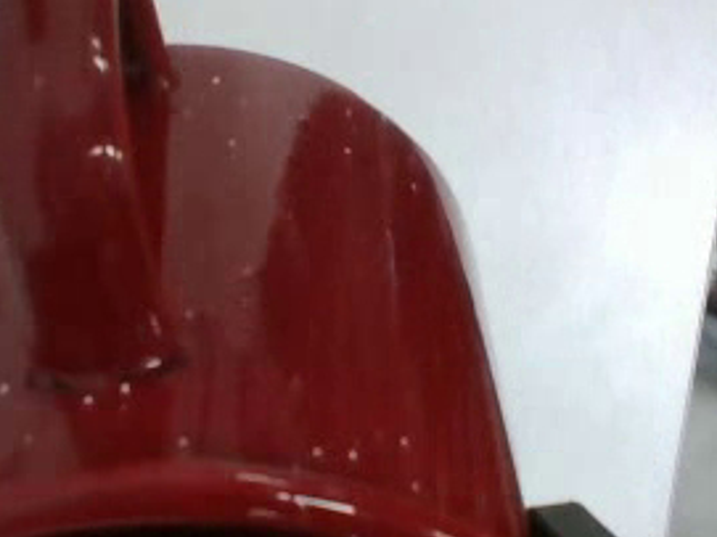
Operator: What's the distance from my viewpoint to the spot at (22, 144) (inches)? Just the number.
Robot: 5.5
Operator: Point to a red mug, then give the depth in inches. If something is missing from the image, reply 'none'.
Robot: (186, 440), 5.4 in
